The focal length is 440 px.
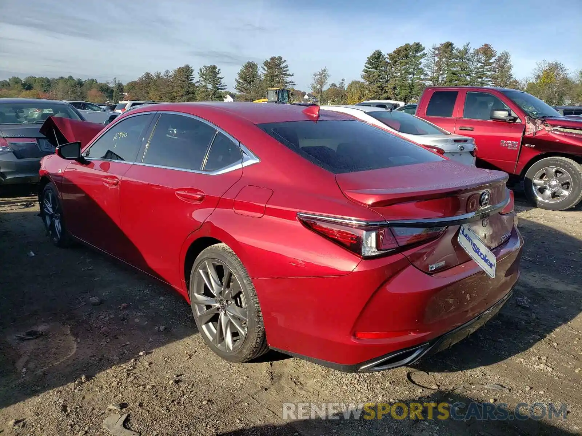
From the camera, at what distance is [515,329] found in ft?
10.5

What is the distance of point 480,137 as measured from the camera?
7738 millimetres

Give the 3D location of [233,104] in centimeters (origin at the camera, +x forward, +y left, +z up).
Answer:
(342, 45, 89)

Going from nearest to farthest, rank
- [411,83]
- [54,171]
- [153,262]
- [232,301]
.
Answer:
[232,301] < [153,262] < [54,171] < [411,83]

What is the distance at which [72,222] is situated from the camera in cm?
450

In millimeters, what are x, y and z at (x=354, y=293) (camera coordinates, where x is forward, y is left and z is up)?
(2043, -296, -353)

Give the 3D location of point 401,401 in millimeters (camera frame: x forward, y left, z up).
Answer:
(2412, -610, -1019)

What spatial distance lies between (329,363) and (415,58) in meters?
56.7

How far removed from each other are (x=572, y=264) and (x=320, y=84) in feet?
174

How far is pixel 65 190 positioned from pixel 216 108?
7.54 ft

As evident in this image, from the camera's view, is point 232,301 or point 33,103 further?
point 33,103

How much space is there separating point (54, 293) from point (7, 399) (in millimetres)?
1526

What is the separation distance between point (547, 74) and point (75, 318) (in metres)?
50.1

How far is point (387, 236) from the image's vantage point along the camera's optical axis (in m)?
2.04

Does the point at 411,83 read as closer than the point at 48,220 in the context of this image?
No

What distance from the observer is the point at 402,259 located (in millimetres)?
2053

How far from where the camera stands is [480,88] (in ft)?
26.3

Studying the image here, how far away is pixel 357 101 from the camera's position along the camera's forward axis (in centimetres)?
5088

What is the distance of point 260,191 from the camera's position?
2488 mm

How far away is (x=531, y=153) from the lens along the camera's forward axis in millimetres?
7195

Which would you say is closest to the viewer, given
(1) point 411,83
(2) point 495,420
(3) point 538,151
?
(2) point 495,420

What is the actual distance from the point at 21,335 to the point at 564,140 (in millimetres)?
7514

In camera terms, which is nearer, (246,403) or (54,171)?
(246,403)
